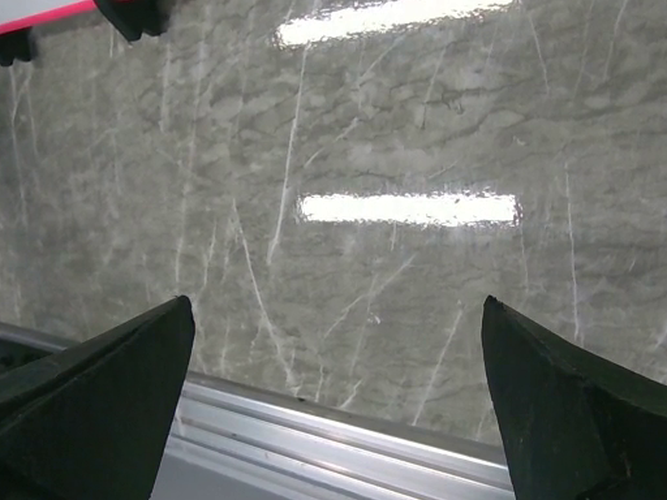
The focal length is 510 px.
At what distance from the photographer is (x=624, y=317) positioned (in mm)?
236

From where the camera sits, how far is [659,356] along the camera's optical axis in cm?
23.4

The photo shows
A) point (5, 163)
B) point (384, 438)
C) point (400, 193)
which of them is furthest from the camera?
point (5, 163)

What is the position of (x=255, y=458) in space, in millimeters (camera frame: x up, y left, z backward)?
(-172, 64, -424)

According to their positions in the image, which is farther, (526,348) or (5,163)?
(5,163)

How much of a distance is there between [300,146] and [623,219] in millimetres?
175

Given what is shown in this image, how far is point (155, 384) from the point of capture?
12.3 cm

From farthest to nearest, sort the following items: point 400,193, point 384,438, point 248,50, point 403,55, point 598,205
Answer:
point 384,438 → point 248,50 → point 400,193 → point 403,55 → point 598,205

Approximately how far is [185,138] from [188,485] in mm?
338

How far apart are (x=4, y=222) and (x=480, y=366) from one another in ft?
1.568

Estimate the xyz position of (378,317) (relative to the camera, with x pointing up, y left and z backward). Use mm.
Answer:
(-41, -28, -312)

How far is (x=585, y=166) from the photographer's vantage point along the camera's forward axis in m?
0.224

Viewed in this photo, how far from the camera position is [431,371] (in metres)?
0.305

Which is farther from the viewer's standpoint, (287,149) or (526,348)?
(287,149)

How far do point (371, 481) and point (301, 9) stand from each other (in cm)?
30.8

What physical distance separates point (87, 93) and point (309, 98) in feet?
0.648

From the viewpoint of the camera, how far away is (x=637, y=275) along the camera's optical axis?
0.228m

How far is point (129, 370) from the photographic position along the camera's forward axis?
0.360 ft

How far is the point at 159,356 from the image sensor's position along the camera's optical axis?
0.126 metres

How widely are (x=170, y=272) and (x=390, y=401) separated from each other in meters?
0.197

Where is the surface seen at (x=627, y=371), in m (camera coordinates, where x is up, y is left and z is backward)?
(-0.022, -0.053, -0.090)

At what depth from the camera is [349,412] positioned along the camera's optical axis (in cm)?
35.2

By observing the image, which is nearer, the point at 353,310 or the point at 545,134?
the point at 545,134
